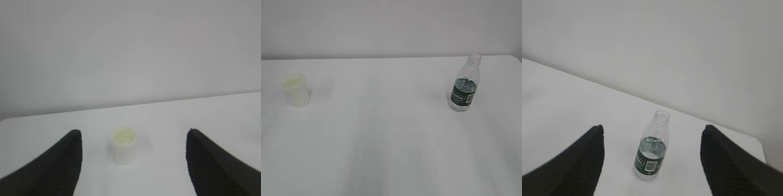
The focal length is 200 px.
Query: Depth of the spot at pixel 12,21 from the viewer? Roughly is fine.
Result: It's roughly 54 centimeters from the lens.
Query: Along the viewing direction, how far away is the spot at pixel 186,80? Roughly is fine.
Result: Roughly 75 centimeters.
Query: Depth ordering question: the spot at pixel 60,175 in front of the spot at pixel 44,127 relative to the camera? (yes/no)
Result: Yes.
Query: depth from camera for the spot at pixel 82,57
Roughly is fine.
Result: Depth: 63 centimeters.
Query: In this image, is the spot at pixel 256,143 over 38 centimeters away from the camera? (yes/no)
Result: Yes.
Query: At what distance from the camera does the spot at pixel 160,44 appear? Roughly is fine.
Result: About 64 centimeters from the camera.
